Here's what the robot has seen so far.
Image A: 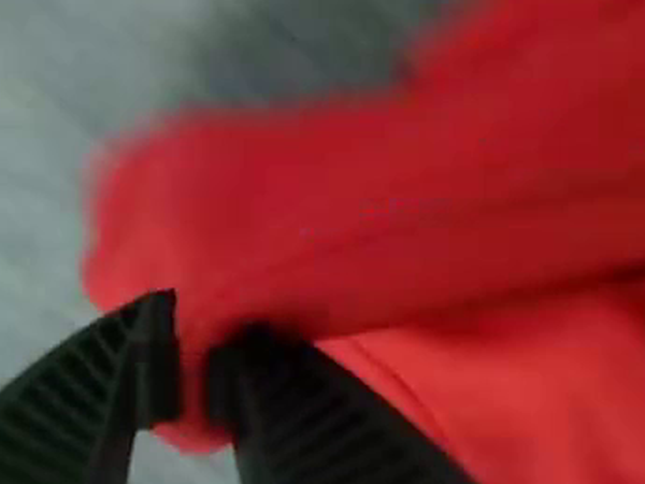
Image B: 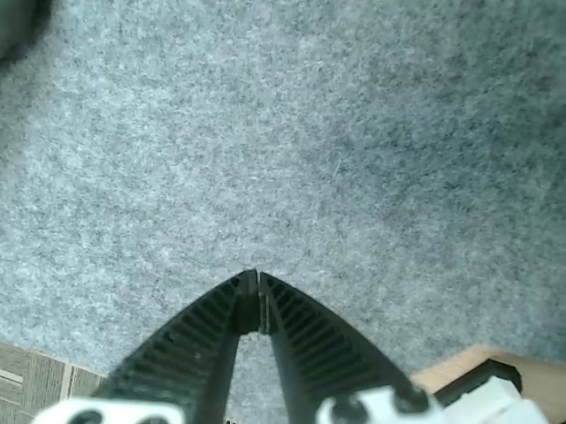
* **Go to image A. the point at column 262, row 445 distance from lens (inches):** 4.0
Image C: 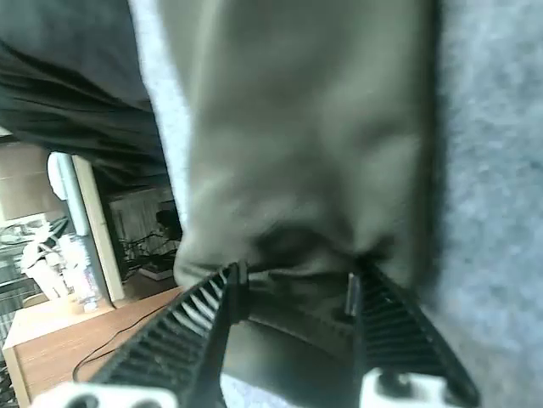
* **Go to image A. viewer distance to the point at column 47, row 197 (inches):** 10.6
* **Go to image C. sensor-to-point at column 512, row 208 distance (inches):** 3.4
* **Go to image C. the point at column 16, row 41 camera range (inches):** 14.9
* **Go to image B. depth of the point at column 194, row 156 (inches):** 7.1
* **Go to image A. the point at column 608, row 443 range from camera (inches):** 8.3
